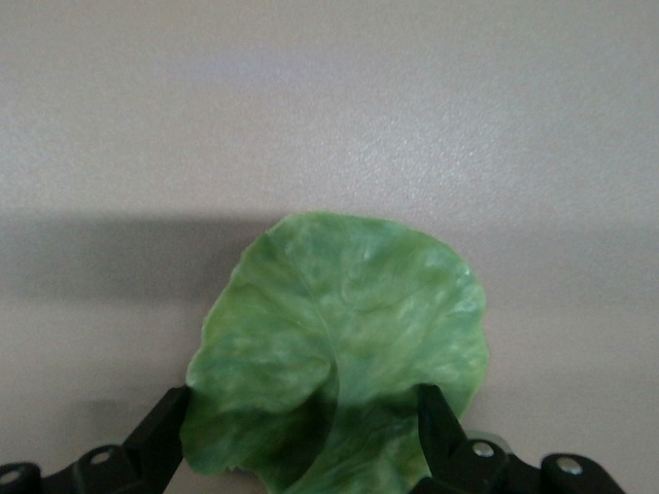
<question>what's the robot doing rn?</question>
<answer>It seems to be grasping or handling a green leaf with its black gripper.</answer>
<question>The lettuce at pixel 341,350 vs point 632,465: is the first one farther from the camera?</question>
<answer>No.</answer>
<question>distance from point 548,240 to the lettuce at pixel 341,350 (cm)? Digits only.</question>
<answer>8.6</answer>
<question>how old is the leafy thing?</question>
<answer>Can't tell from a photo.</answer>
<question>how about point 227,365, is it farther than 26 cm from the camera</question>
<answer>No.</answer>
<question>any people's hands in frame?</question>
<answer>No, none visible.</answer>
